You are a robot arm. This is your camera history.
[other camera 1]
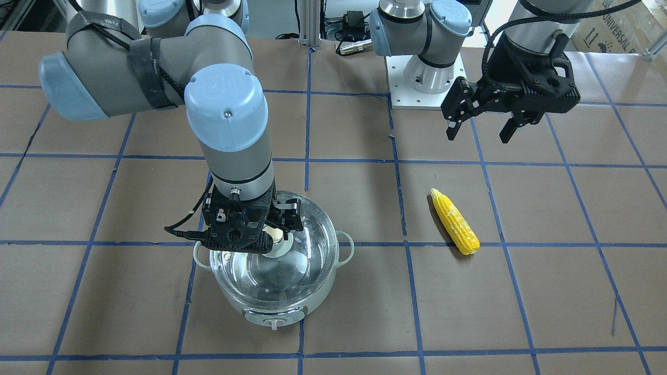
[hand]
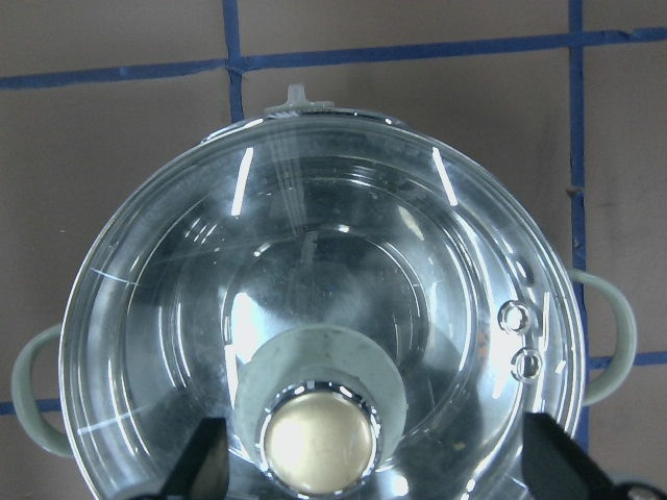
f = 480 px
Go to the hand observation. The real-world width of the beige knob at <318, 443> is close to 37 millimeters.
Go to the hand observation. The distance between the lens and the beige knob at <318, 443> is 165 millimeters.
